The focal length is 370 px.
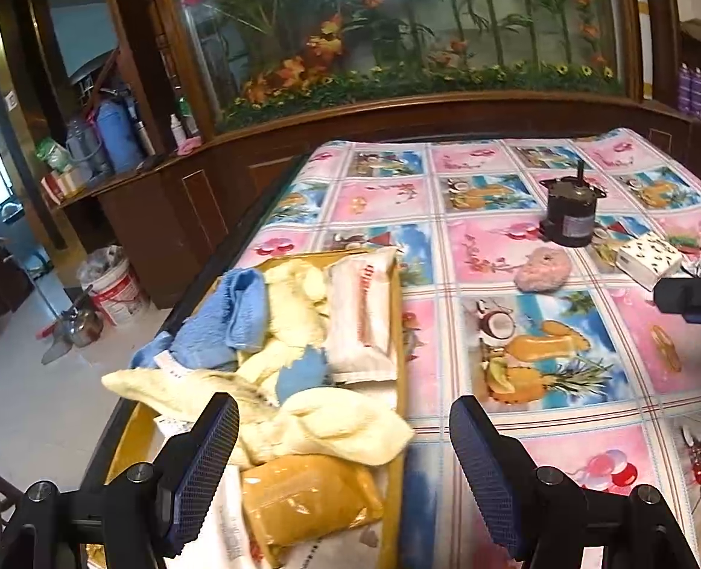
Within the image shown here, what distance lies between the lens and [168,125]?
1.38 meters

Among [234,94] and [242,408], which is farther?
[234,94]

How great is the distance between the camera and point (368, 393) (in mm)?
252

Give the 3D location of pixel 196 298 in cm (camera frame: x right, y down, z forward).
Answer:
(-17.7, 1.4, 40.4)

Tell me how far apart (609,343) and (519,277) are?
0.328ft

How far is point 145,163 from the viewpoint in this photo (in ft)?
4.46

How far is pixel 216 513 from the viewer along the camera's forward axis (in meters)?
0.16

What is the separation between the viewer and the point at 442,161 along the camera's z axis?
600 mm

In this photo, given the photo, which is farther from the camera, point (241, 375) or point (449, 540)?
point (241, 375)

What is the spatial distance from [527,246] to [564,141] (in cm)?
43.4

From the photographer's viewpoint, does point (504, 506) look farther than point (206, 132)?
No

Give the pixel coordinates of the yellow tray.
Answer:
(396,302)

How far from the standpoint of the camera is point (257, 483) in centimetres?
16.6

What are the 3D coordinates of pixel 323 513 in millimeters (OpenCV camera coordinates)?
(-13, 114, 160)

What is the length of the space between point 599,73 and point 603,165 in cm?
100.6

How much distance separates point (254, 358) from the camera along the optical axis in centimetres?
26.8

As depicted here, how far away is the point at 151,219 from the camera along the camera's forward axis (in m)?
1.44

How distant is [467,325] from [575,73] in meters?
1.42
